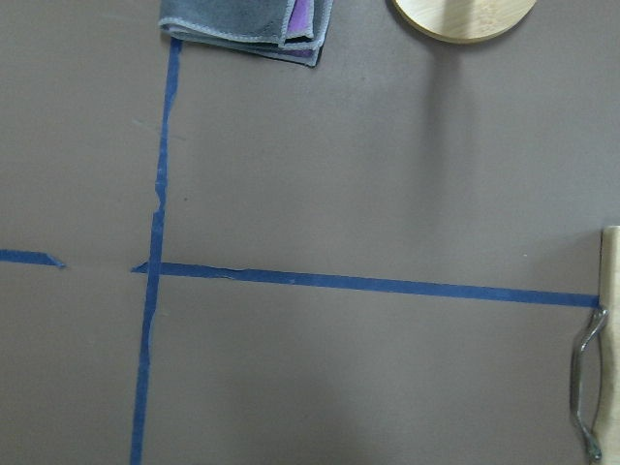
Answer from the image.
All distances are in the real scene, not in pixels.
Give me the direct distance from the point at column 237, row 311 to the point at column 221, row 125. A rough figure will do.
Looks like 15 centimetres.
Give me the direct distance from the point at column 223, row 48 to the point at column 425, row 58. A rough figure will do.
Looks like 17 centimetres.
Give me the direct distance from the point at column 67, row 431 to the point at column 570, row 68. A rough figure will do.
Looks like 50 centimetres.
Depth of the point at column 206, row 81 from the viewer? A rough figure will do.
Approximately 37 centimetres.
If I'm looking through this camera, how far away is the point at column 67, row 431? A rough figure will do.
Approximately 36 centimetres.
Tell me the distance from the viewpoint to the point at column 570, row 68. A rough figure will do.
Its depth is about 36 centimetres.
